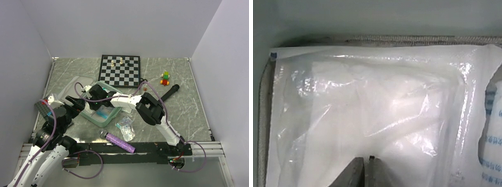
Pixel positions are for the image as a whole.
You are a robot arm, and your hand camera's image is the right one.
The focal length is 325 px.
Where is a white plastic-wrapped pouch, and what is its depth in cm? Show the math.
Location: (372, 106)
Edge pixels: (269, 132), (480, 132)
Size in pixels = 480 − 269 = 211 px
Physical size ≈ 9.9 cm
Depth = focal length × physical size / size in pixels = 325 × 9.9 / 211 = 15.2 cm
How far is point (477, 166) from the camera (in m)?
0.130
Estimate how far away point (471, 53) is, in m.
0.134
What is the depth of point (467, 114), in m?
0.131
